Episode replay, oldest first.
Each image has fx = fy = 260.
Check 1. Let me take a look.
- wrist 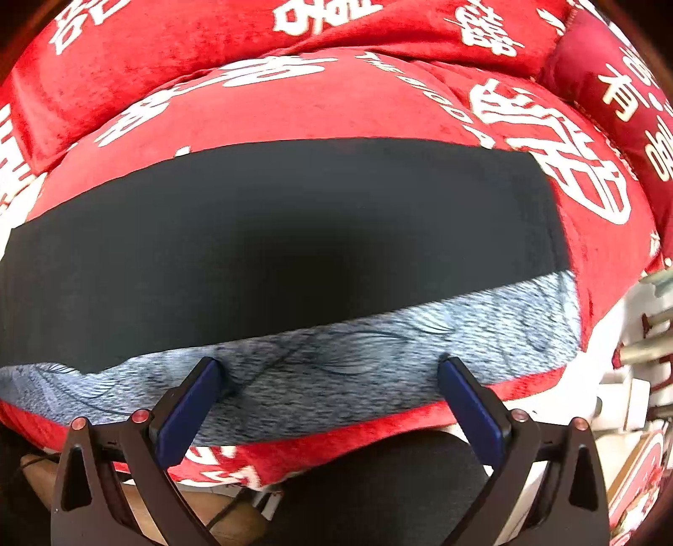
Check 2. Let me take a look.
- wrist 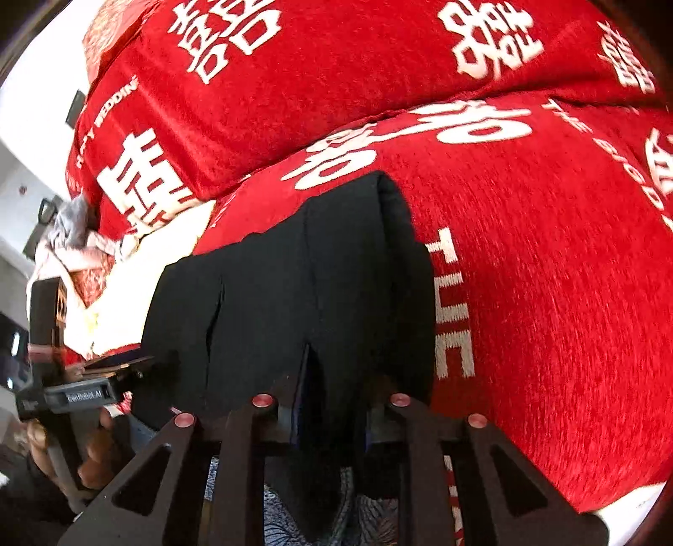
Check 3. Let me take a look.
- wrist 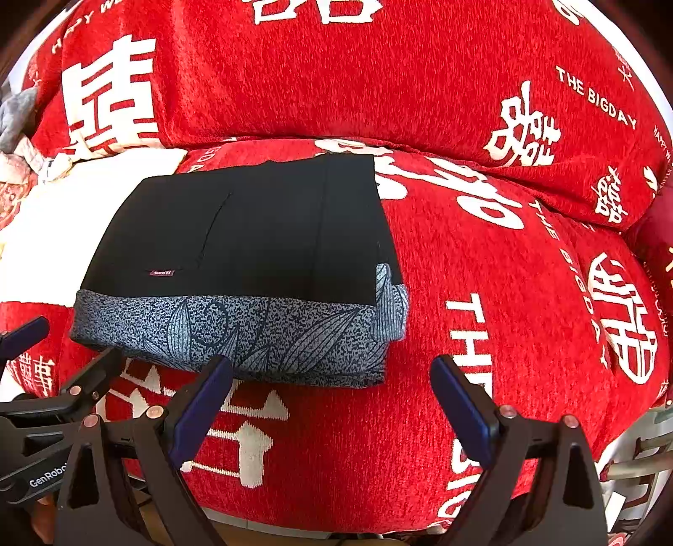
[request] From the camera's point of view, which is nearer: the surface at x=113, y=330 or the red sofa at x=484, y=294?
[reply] the surface at x=113, y=330
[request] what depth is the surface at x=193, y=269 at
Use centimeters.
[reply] 16.0 cm
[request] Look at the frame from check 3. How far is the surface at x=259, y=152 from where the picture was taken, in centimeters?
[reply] 37.0 cm
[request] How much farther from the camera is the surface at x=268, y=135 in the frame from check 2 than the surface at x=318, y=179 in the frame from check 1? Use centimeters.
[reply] 28.6 cm
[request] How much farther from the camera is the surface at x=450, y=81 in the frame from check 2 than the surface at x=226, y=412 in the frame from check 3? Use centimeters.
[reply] 10.3 cm
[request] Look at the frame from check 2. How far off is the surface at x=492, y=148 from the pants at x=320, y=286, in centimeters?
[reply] 23.8 cm
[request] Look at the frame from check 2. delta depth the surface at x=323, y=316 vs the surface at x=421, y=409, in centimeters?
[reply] 3.4 cm
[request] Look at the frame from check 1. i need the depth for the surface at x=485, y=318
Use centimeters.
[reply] 11.4 cm
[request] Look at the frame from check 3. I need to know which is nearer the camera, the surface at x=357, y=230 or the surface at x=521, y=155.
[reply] the surface at x=357, y=230
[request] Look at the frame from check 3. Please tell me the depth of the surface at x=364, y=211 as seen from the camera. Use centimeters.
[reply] 19.6 cm
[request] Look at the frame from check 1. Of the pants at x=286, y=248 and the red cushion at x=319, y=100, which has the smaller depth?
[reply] the pants
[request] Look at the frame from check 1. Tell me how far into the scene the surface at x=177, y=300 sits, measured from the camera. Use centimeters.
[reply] 10.7 cm
